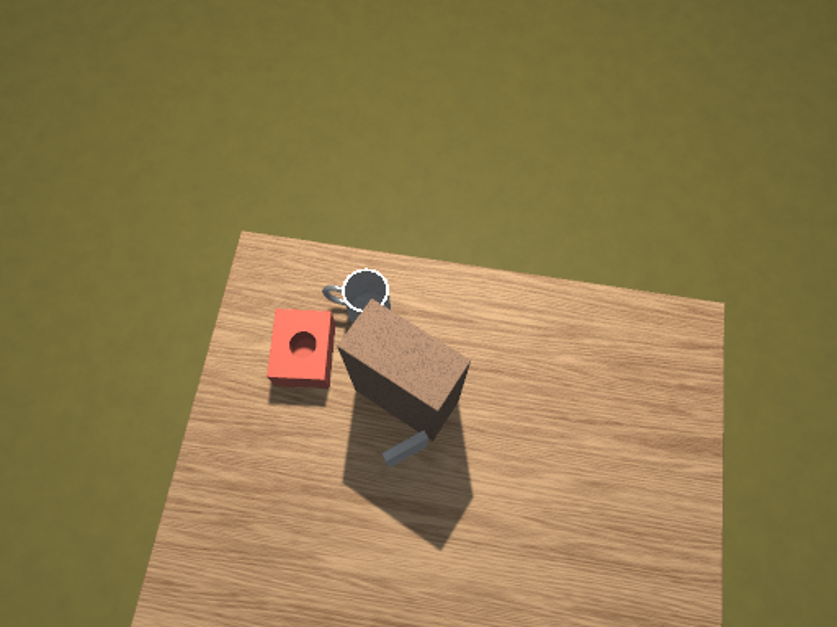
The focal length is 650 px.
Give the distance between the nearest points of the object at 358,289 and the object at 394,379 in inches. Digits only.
1.5
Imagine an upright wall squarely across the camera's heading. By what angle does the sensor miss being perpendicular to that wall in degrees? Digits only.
19
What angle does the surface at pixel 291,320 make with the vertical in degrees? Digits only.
90
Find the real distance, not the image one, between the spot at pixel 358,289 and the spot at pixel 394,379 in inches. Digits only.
11.7
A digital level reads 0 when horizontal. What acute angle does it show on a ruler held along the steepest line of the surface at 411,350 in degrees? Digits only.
0
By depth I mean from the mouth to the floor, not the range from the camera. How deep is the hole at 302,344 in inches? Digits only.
1.5
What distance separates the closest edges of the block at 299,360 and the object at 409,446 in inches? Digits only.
5.5
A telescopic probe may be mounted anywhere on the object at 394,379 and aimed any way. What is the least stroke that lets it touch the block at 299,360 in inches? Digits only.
1.6
